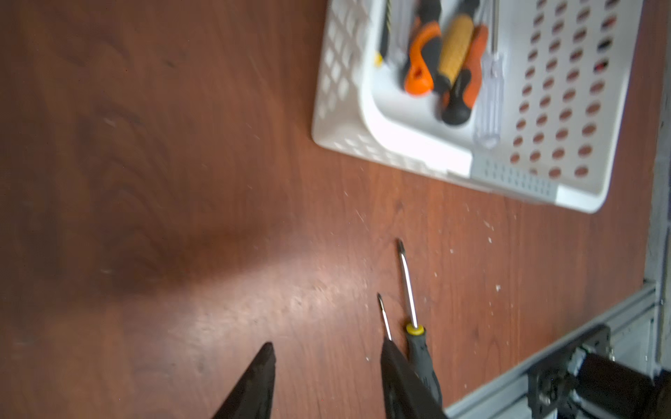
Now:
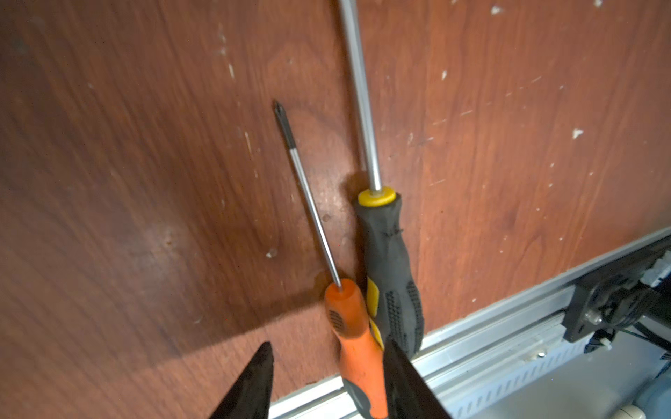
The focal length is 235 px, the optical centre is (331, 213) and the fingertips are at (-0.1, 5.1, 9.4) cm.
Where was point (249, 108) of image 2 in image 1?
[369, 296]
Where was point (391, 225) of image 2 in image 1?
[423, 343]
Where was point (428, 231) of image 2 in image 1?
[436, 343]
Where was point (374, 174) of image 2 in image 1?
[413, 317]
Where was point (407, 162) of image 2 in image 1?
[424, 310]
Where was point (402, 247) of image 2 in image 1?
[428, 354]
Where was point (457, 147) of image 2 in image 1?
[444, 301]
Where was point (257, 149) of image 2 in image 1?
[369, 311]
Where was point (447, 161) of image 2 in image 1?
[440, 307]
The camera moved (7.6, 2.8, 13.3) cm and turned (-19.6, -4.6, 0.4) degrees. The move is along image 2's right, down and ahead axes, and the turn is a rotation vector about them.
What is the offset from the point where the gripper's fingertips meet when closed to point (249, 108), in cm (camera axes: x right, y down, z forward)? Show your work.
Match in image 1: (369, 296)
Lens distortion: small
Without the rotation = (369, 296) rotated by (19.6, 4.6, -0.4) degrees = (386, 213)
Disparity in x = 386 - 249 = 137 px
Pixels from centre = 386 - 331 = 55 px
Depth = (focal length * move right - pixels from centre * move ahead) / disparity = (235 * 7.6 - 55 * 13.3) / 137 = (1786 - 731.5) / 137 = 1054.5 / 137 = 7.7 cm
Right of the camera ≈ -2.7 cm
Down from the camera ≈ -3.2 cm
From the fingertips = (right, down, depth) - fingertips = (-2.7, -3.2, 7.7) - (-0.1, 5.1, 9.4) = (-2.6, -8.3, -1.7) cm
Between the fingers? no
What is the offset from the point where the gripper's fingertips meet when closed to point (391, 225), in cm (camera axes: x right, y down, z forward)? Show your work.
Match in image 1: (423, 343)
Lens distortion: small, but non-square pixels can throw off triangulation
Estimated depth ≈ 9.2 cm
Right of the camera = (x - centre x) * depth / focal length = (391 - 331) * 9.2 / 235 = 2.3 cm
Down from the camera = (y - centre y) * depth / focal length = (225 - 213) * 9.2 / 235 = 0.5 cm
From the fingertips = (right, down, depth) - fingertips = (2.3, 0.5, 9.2) - (-0.1, 5.1, 9.4) = (2.4, -4.6, -0.2) cm
Between the fingers? no
